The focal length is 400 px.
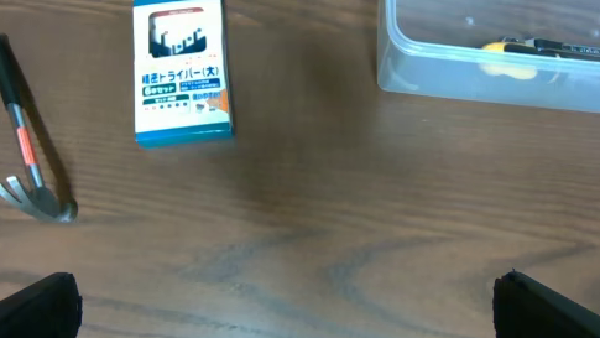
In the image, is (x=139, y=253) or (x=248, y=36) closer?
(x=139, y=253)

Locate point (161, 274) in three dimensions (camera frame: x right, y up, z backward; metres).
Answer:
(-0.107, -0.081, -0.315)

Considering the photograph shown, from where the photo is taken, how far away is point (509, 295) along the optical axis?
0.270ft

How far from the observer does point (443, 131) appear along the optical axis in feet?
1.126

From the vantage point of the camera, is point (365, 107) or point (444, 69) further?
point (365, 107)

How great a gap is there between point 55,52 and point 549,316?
1.343 feet

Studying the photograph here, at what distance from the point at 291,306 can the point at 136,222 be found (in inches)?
5.47

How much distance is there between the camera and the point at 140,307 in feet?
1.014

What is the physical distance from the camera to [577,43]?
0.364m

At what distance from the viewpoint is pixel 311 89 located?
1.150ft

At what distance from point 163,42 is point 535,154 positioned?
0.332 m

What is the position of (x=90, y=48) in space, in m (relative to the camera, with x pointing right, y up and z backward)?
(-0.189, 0.109, -0.356)

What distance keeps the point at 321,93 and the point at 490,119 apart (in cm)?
14.9

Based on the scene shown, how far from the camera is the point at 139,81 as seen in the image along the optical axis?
328 millimetres

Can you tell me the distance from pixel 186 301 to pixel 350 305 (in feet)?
0.412

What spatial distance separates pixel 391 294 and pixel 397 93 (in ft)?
0.549

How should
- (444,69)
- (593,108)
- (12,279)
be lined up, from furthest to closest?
1. (593,108)
2. (12,279)
3. (444,69)

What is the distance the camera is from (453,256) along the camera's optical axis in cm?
32.1

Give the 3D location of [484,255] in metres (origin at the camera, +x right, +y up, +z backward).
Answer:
(0.146, -0.069, -0.322)

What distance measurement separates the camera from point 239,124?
34.2cm

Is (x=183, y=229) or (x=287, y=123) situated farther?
(x=287, y=123)

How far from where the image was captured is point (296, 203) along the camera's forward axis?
1.076 ft

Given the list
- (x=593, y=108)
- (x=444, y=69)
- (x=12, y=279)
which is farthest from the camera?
(x=593, y=108)
